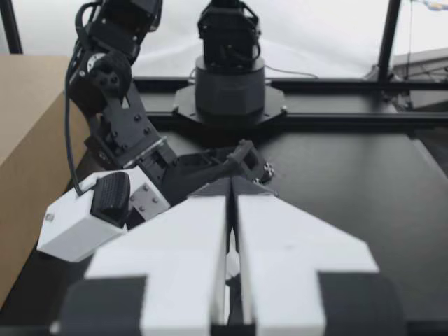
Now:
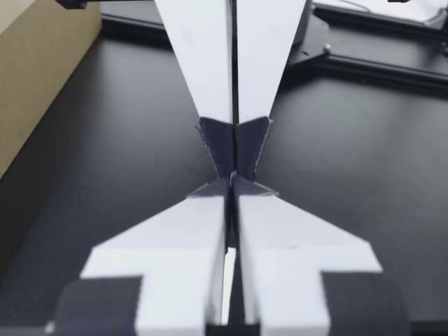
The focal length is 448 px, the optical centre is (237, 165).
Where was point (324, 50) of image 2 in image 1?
[282, 110]
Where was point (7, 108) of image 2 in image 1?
[39, 186]
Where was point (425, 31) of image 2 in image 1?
[365, 84]
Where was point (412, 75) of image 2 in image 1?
[358, 118]
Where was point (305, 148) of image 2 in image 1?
[278, 185]
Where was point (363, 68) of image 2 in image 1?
[317, 119]
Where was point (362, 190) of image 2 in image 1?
[329, 207]
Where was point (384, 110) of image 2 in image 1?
[339, 147]
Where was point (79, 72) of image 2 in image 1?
[87, 159]
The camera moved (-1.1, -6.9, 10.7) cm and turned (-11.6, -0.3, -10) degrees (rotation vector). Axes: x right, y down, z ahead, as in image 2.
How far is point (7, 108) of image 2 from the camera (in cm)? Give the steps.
Same point in image 1: (39, 186)
Lens distortion: small
With the camera's turn undone = (39, 186) rotated by (11.6, 0.3, 10) degrees = (45, 60)
Shift in y = 60 - 108 = -48 px
Pixels from centre = 60 - 165 = -105 px
Depth = (focal length × move down - pixels from centre × move ahead) / shift = (448 × (-6.9) - (-105) × 10.7) / (-48) = (-3091.2 - (-1123.5)) / (-48) = -1967.7 / (-48) = 41.0 cm
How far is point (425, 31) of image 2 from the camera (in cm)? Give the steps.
Same point in image 1: (365, 84)
Lens distortion: small
With the camera's turn undone = (365, 84) rotated by (11.6, 0.3, 10) degrees = (396, 11)
Shift in x = 396 - 425 = -29 px
Pixels from centre = 396 - 237 = 159 px
Depth = (focal length × move right - pixels from centre × move ahead) / shift = (448 × (-1.1) - 159 × 10.7) / (-29) = (-492.8 - 1701.3) / (-29) = -2194.1 / (-29) = 75.7 cm
